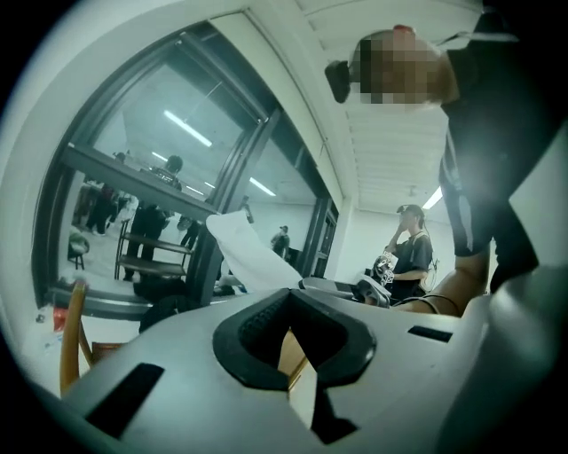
Q1. Compare the depth of the point at (323,195) and the point at (264,139); which is closer to the camera?
A1. The point at (264,139)

Q2. Tell me how far into the scene the point at (308,228) sits, measured from the camera.
A2. 7.6 feet

Q3. What's the distance to the point at (335,106) from the camera position?
A3. 4.1 feet

Q4. What's the depth to the point at (319,262)?
A4. 9.2 feet

